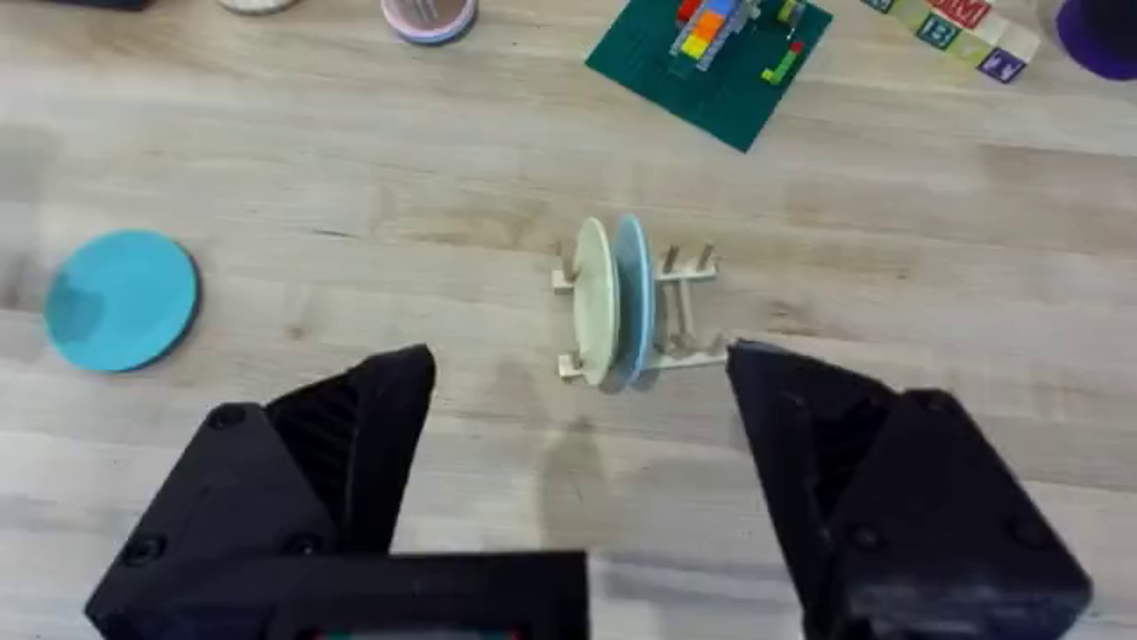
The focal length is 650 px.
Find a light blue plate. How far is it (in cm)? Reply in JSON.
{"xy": [119, 308], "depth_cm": 50.7}
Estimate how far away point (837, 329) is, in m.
0.503
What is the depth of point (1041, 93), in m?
0.558
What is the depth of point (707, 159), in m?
0.542
